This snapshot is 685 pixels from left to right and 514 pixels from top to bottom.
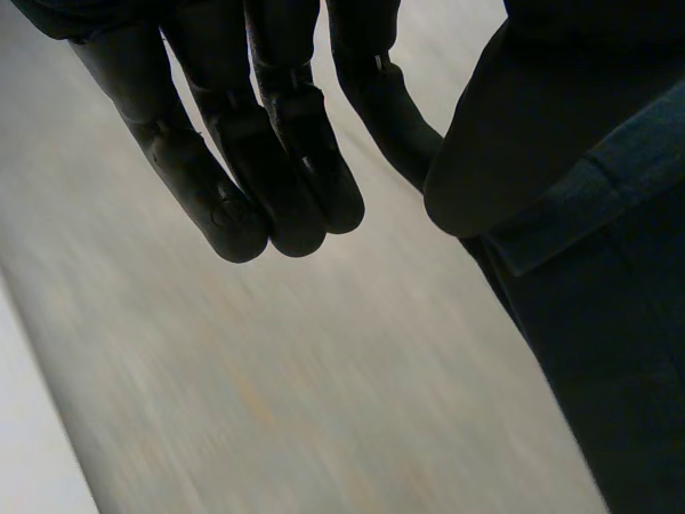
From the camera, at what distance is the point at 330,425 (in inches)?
18.21

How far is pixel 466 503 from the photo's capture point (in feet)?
1.41

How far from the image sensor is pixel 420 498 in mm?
434

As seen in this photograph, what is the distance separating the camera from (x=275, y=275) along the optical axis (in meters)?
0.51

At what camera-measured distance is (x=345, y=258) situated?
0.50 m

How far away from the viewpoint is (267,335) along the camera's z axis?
0.49 meters

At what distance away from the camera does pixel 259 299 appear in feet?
1.66

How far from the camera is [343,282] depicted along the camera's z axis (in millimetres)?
498

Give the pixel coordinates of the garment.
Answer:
[573,246]
